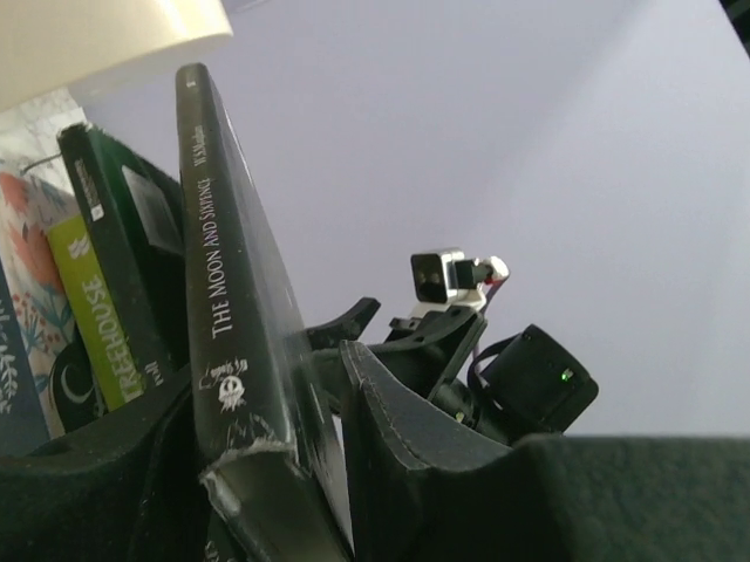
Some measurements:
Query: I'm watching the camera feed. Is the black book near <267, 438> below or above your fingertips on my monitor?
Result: Below.
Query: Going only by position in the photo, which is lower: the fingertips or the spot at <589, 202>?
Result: The fingertips.
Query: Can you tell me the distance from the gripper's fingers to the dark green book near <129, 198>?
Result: 7.7 centimetres.
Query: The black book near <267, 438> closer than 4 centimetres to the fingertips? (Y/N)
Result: N.
